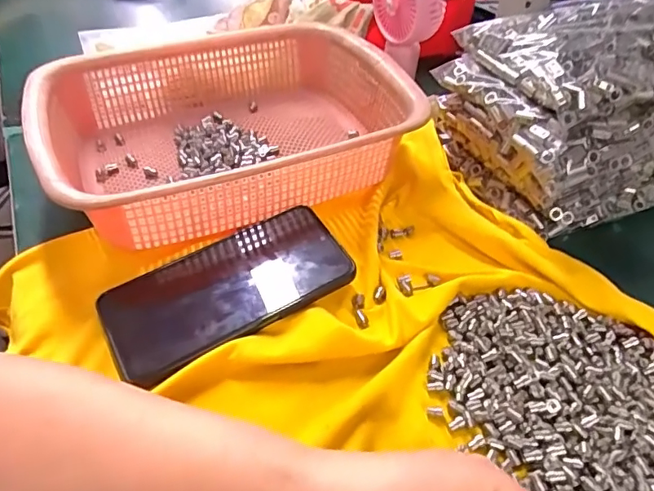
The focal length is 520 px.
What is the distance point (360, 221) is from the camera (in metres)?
0.422

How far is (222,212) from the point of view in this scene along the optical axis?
375 mm

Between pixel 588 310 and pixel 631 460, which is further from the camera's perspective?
pixel 588 310

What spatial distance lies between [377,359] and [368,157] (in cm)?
15.8

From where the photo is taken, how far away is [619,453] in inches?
11.41

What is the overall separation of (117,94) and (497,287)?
0.378 meters

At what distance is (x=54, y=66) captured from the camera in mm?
437

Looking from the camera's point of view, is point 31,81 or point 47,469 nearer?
point 47,469

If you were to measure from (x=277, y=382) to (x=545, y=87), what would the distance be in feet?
0.893

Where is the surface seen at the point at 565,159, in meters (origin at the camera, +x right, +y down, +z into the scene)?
(0.163, -0.059, 0.352)

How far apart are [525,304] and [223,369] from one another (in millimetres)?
214

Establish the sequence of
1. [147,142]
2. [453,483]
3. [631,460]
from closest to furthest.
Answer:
[453,483]
[631,460]
[147,142]

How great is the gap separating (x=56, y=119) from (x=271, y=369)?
0.278 m

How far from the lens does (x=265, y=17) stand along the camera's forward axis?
570 millimetres

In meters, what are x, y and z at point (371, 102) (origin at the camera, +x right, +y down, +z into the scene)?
(0.042, -0.135, 0.486)

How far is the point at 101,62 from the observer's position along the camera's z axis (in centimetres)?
45.6

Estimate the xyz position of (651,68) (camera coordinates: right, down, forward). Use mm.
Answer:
(228, -124, 363)

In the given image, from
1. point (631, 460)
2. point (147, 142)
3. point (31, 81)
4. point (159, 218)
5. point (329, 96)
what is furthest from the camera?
point (329, 96)

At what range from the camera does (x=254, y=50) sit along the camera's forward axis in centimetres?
51.1

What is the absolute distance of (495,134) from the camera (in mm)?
410

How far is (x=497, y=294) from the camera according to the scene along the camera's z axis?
37.5 centimetres

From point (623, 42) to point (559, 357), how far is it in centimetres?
23.1

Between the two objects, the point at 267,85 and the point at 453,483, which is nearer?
the point at 453,483
